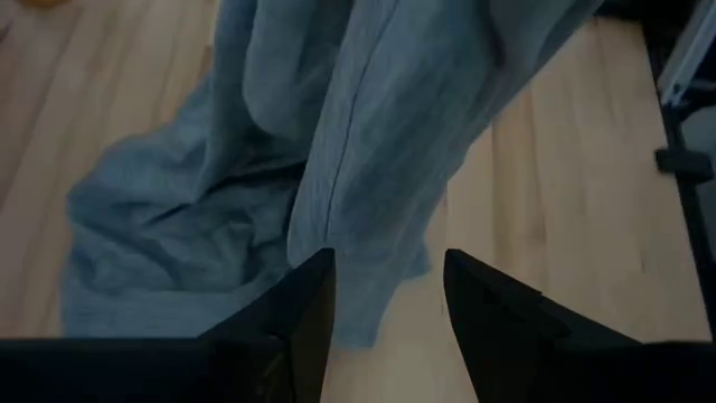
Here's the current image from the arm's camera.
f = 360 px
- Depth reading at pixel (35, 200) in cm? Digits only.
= 27
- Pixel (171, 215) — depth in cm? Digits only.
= 27
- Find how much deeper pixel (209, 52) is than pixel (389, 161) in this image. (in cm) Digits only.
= 21
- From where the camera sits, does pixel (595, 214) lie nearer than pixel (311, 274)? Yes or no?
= no
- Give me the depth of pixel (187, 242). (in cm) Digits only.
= 27
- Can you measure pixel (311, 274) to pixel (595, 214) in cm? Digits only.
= 34
